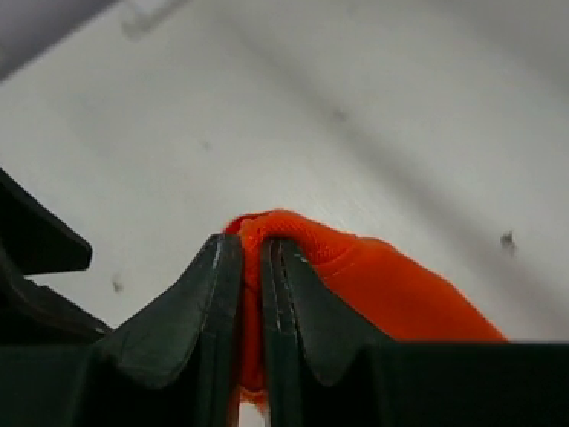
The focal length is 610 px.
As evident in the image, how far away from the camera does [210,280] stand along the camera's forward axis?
10.8 centimetres

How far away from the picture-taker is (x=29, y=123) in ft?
2.083

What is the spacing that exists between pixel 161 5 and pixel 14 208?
44.6 cm

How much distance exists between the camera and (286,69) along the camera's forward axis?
0.628 meters

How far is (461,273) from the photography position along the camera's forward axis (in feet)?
1.783

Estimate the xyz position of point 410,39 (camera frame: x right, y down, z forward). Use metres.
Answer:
(0.132, -0.184, 0.628)

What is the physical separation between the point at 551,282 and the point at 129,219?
38.9cm

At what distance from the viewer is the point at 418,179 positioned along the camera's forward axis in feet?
1.889

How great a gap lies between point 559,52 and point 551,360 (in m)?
0.652

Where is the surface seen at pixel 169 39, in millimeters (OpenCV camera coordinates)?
(-129, -195, 656)

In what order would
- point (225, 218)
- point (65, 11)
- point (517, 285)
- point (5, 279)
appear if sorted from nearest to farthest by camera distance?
point (5, 279), point (517, 285), point (225, 218), point (65, 11)

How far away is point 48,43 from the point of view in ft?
2.268

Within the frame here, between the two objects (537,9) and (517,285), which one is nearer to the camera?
(517,285)

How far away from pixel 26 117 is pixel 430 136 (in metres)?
0.427

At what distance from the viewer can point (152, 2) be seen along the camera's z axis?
0.653 m

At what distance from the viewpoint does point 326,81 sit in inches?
24.41

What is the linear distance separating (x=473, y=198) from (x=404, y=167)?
0.068m

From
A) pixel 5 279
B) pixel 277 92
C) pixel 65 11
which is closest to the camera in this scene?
pixel 5 279

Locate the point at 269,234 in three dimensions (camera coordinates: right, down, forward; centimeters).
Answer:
(-0.3, 0.5, 14.0)

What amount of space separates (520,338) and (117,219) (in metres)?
0.382

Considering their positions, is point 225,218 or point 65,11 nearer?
point 225,218

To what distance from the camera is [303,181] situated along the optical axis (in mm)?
585

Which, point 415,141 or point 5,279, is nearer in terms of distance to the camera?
point 5,279
